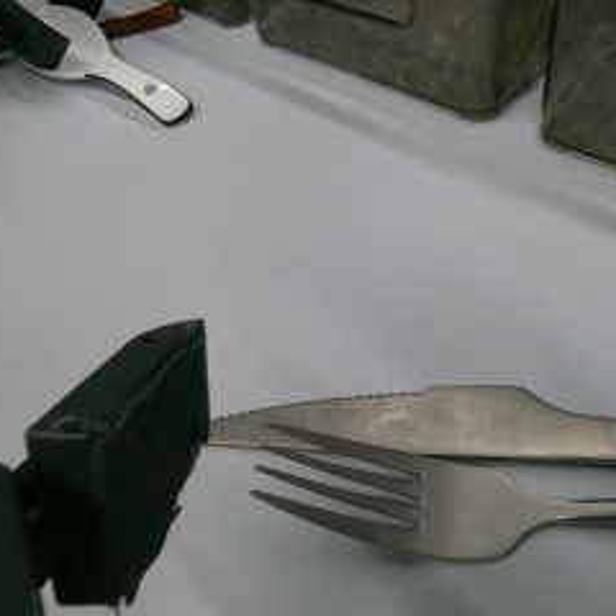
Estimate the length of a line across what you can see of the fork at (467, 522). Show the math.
Real size: about 2.2 cm
Endpoints: (461, 558), (479, 464)
Size in the image = sqrt((479 - 461)^2 + (558 - 464)^2) = 96 px
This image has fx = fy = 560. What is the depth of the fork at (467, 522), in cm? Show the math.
Depth = focal length * real size / size in the image = 560 * 2.2 / 96 = 12.8 cm
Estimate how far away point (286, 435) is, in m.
0.149
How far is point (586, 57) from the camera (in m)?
0.179
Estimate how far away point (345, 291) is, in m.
0.178
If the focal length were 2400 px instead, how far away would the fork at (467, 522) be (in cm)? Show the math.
Depth = focal length * real size / size in the image = 2400 * 2.2 / 96 = 55.0 cm
